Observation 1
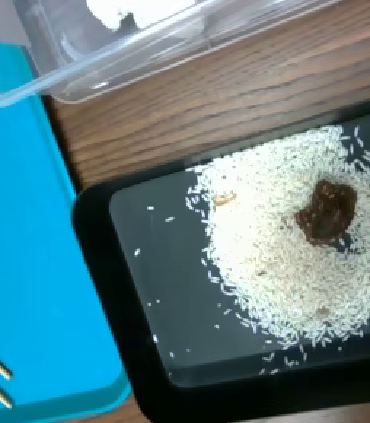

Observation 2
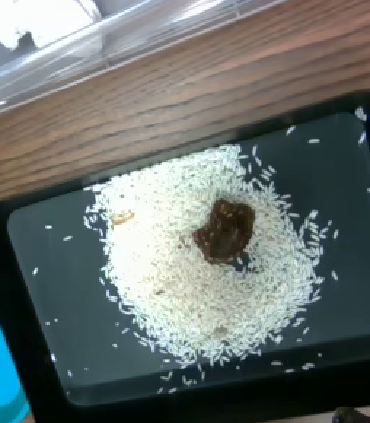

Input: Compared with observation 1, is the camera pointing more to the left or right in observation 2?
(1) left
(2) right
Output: 2
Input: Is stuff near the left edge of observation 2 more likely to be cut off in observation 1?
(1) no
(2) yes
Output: 1
